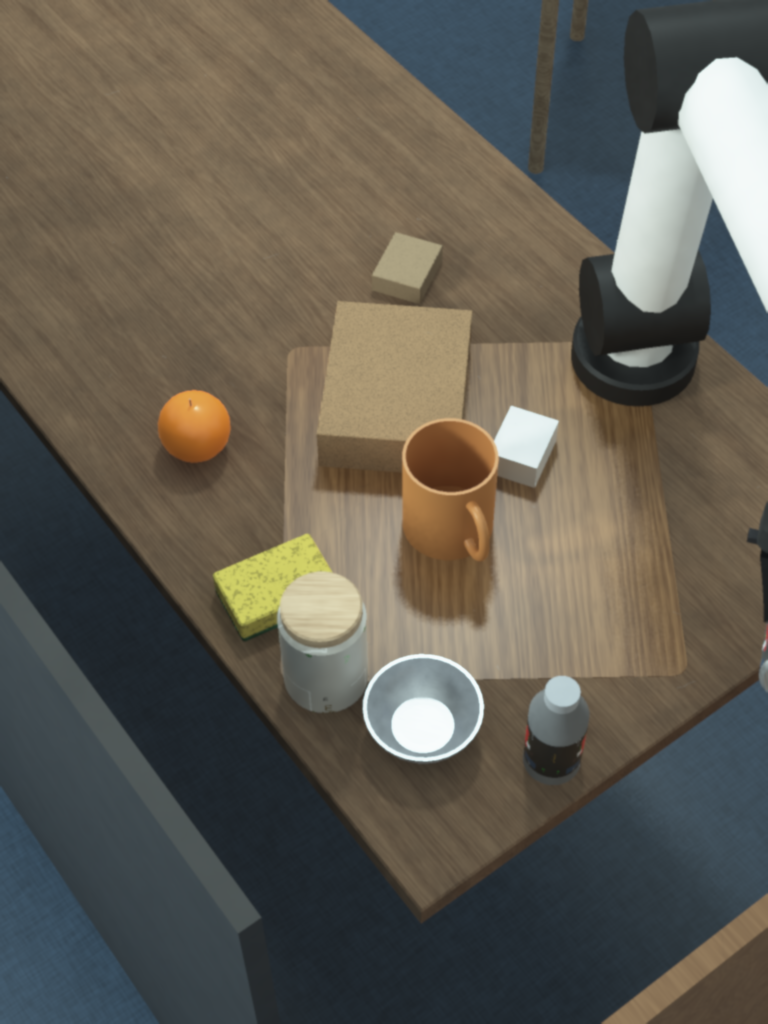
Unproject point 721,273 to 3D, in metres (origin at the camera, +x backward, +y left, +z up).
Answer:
(-2.874, -0.582, 0.411)

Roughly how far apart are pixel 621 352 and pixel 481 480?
8.47 inches

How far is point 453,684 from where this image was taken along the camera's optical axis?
5.081ft

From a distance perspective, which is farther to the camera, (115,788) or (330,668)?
(330,668)

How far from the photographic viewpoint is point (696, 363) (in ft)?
5.800

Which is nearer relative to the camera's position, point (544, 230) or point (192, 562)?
point (192, 562)

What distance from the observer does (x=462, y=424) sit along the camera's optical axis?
1614mm

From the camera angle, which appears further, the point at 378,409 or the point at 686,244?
the point at 378,409

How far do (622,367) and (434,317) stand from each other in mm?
205

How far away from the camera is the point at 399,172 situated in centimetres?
197.1

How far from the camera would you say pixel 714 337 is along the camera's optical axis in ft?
9.153

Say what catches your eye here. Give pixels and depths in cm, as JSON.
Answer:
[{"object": "block", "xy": [524, 445], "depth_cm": 169.2}, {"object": "jar", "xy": [323, 642], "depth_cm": 145.0}]

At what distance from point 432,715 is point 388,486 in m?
0.269

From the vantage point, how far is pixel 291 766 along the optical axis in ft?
7.668

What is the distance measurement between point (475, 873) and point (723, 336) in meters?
1.541

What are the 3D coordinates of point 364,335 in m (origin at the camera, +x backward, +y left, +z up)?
(-1.751, 0.020, 0.185)

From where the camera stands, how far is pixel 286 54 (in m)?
2.095

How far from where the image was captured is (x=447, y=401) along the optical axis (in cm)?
169.9
